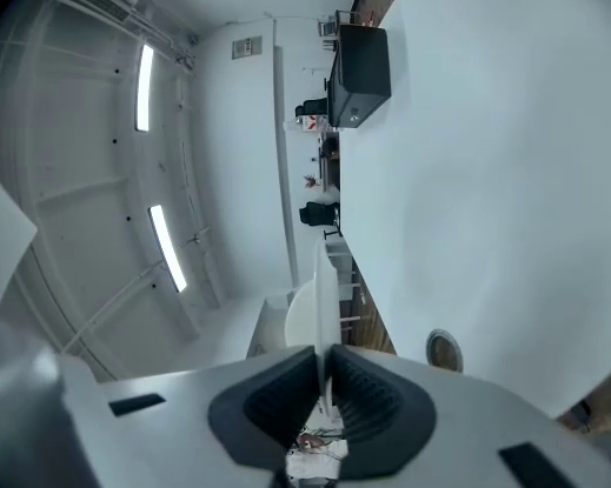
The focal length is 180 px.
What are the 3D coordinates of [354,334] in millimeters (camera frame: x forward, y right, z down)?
(3322, 1006, 1883)

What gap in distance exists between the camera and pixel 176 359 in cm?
194.7

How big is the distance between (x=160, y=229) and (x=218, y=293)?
1713 millimetres

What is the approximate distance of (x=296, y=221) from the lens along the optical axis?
2.879 metres

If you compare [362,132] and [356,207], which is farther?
[356,207]

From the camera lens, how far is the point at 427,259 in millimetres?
161

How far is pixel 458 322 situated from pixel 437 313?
3.0 centimetres

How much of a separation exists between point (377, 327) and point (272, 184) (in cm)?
249.0

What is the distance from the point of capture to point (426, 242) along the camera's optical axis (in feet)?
0.534

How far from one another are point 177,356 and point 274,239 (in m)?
2.326

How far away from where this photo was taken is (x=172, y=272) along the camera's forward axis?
5.728 ft

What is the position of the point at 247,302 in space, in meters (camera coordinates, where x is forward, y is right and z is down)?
(3.114, -1.073, 1.065)

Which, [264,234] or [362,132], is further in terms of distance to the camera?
[264,234]

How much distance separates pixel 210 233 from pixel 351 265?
253.6cm

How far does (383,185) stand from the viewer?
27.3 cm

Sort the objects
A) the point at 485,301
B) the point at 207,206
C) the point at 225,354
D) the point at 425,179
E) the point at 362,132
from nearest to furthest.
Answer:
the point at 485,301
the point at 425,179
the point at 362,132
the point at 225,354
the point at 207,206

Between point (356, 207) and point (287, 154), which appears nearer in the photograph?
point (356, 207)

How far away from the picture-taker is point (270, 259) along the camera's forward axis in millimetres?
3053

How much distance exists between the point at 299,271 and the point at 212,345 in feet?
6.136

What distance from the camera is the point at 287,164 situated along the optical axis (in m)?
2.546

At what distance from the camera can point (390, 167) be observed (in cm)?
24.0

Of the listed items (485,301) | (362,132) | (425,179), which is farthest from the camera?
(362,132)

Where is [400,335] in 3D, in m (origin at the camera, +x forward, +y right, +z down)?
(0.214, 0.135, 0.131)
